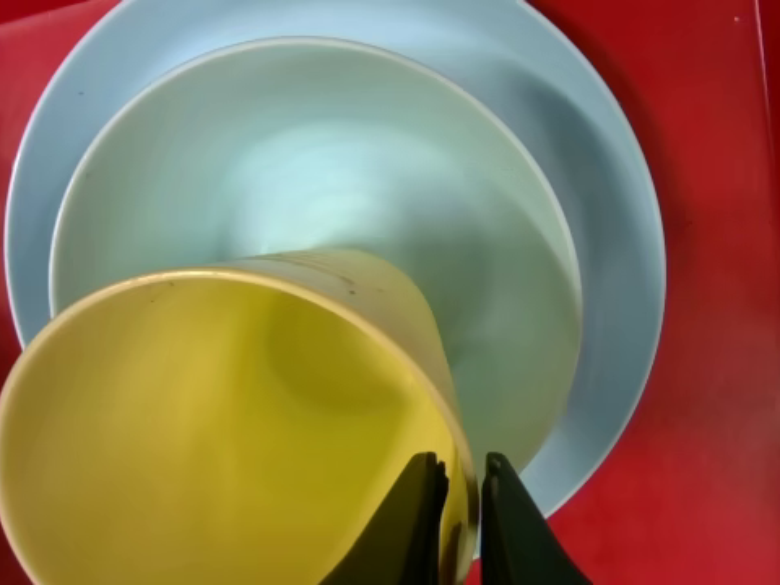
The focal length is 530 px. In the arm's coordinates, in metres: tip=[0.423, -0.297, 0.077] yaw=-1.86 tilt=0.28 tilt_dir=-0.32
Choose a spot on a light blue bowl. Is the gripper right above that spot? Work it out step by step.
Light blue bowl: pixel (350, 194)
Going straight down, the gripper lands at: (459, 358)
Offset right in the image ≈ -0.033 m
Offset up in the image ≈ 0.052 m
Image right, in the arm's axes = (cos(yaw), sin(yaw)) = (cos(-1.86), sin(-1.86)) = (-0.285, -0.958)
Image up, in the arm's axes = (-sin(yaw), cos(yaw)) = (0.958, -0.285)
Move = offset right × image right + offset up × image up = -0.033 × (-0.285, -0.958) + 0.052 × (0.958, -0.285) = (0.059, 0.017) m
Goal = tip + move = (0.423, -0.297) + (0.059, 0.017) = (0.482, -0.280) m
Distance to move = √(0.059² + 0.017²) = 0.061 m
Lined up (within 0.02 m)? 0.061 ≥ 0.02, so no
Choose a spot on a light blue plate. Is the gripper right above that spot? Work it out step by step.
Light blue plate: pixel (610, 244)
Going straight down, the gripper lands at: (459, 358)
Offset right in the image ≈ 0.044 m
Offset up in the image ≈ 0.037 m
Image right, in the arm's axes = (cos(yaw), sin(yaw)) = (cos(-1.86), sin(-1.86)) = (-0.285, -0.958)
Image up, in the arm's axes = (-sin(yaw), cos(yaw)) = (0.958, -0.285)
Move = offset right × image right + offset up × image up = 0.044 × (-0.285, -0.958) + 0.037 × (0.958, -0.285) = (0.023, -0.053) m
Goal = tip + move = (0.423, -0.297) + (0.023, -0.053) = (0.446, -0.350) m
Distance to move = √(0.023² + (-0.053)²) = 0.058 m
Lined up (within 0.02 m)? 0.058 ≥ 0.02, so no
